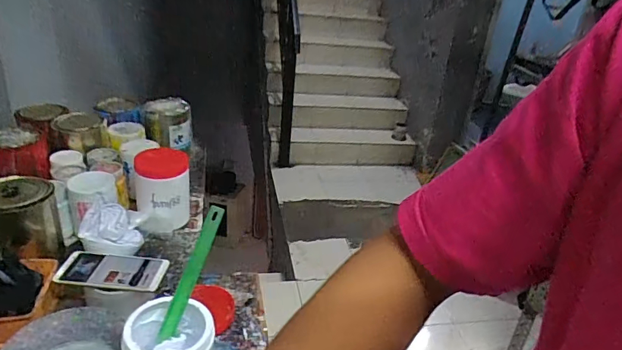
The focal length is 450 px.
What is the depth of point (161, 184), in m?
0.85
